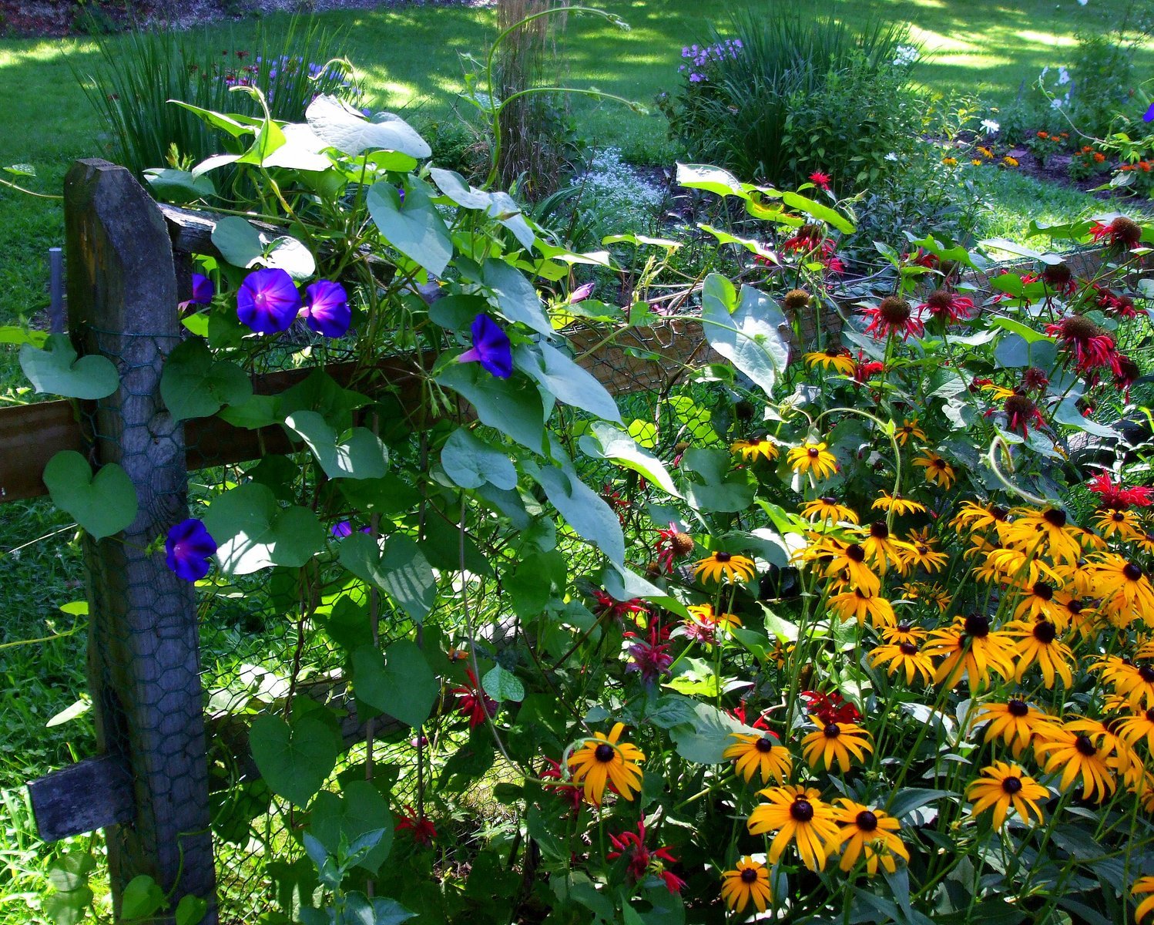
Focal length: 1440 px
What's the actual width across the black-eyed susan flower @ (795,823) (m)? Tell me briefly.
Probably around 0.08 m.
How long is the heart-shaped green leaf @ (261,530) (m)? Tell me briefly.
Around 0.11 m, longest side.
Which is further into the scene, the leafy shrub @ (202,88) or the large green leaf @ (363,129)? Answer in a sentence.
I'd go with the leafy shrub.
